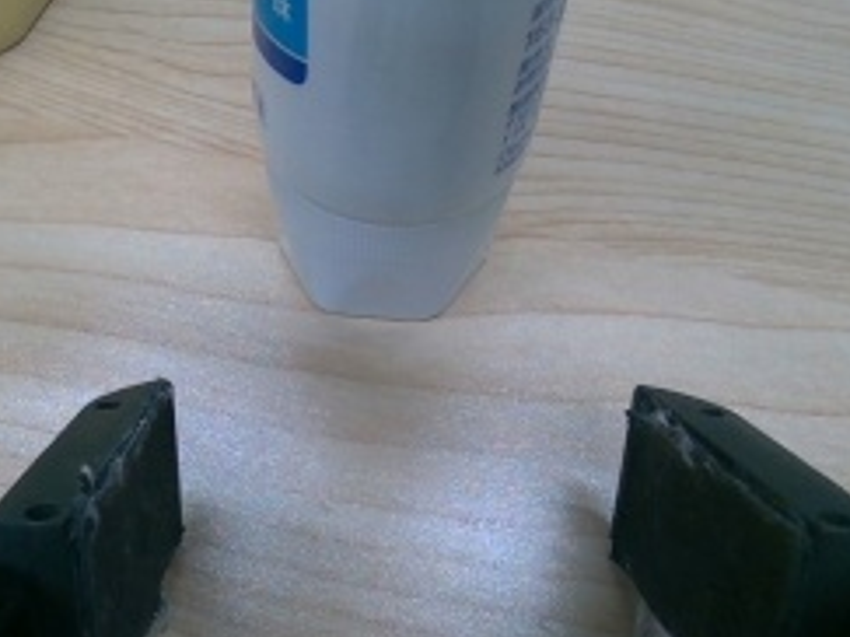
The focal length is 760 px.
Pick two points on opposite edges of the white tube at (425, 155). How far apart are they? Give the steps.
Real size ~ 3.3 cm
Edges: (267, 155), (522, 155)
Apparent size = 522 - 267 = 255 px
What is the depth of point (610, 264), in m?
0.131
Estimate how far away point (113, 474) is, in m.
0.073
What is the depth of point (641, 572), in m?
0.098
